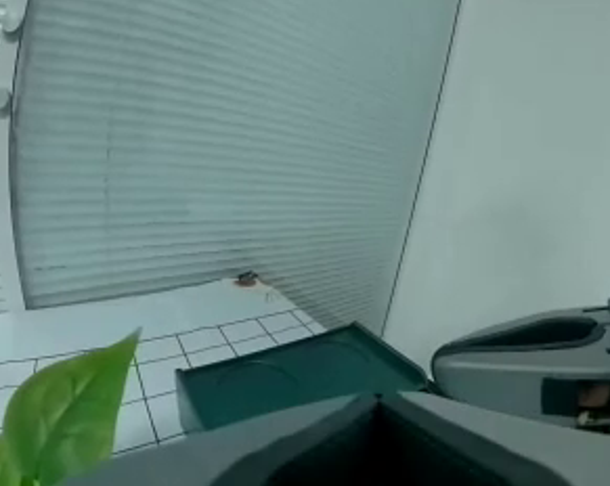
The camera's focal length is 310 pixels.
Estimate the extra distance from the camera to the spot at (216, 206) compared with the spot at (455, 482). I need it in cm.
56.7
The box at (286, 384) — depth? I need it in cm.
31.8
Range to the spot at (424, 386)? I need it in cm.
32.3
